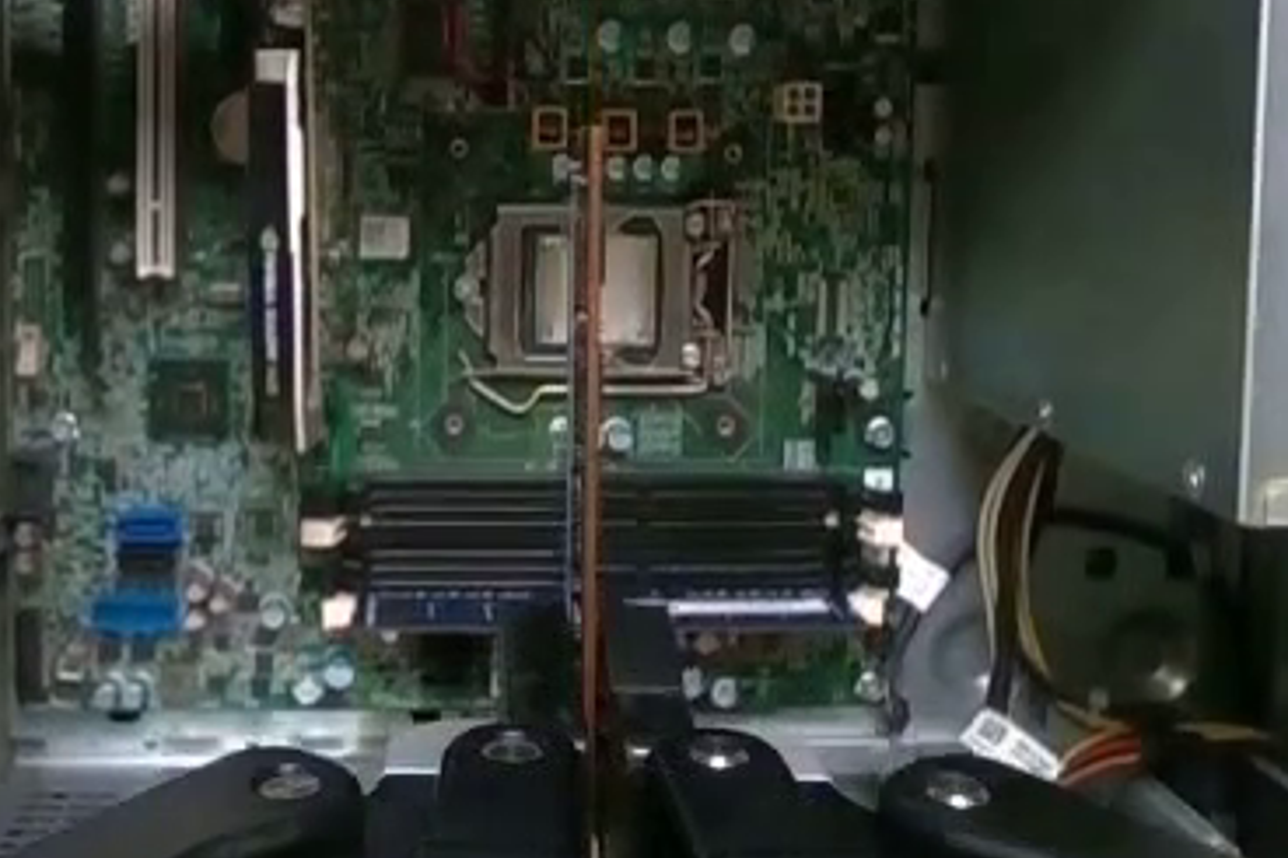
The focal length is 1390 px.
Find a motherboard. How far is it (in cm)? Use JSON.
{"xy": [309, 113], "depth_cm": 30.4}
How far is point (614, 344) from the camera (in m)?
0.38
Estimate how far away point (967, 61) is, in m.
0.37
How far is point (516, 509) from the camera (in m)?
0.38
